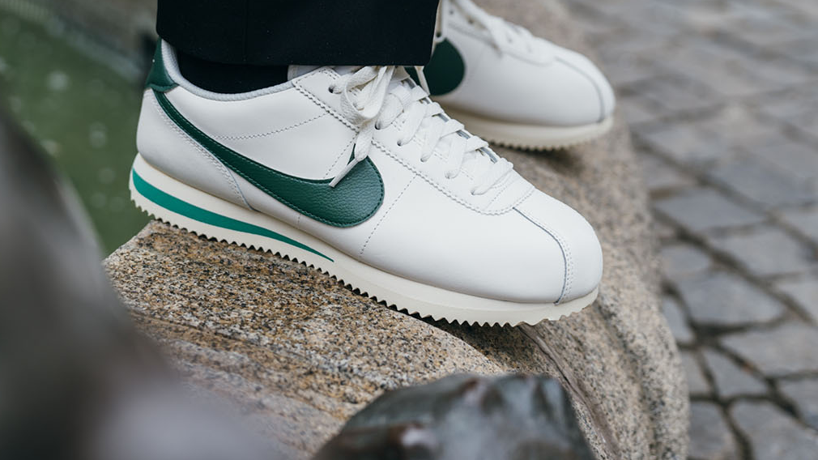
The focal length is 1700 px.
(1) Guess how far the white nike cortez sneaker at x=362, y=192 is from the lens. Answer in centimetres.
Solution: 90.8 cm
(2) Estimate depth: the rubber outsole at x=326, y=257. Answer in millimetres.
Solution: 925 mm
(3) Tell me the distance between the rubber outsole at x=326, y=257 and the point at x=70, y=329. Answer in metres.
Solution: 0.423 m
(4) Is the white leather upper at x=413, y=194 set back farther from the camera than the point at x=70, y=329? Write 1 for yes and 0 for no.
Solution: 1
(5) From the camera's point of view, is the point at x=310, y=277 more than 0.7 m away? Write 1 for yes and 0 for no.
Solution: 1
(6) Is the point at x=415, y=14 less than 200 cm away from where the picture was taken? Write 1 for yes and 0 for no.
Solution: 1
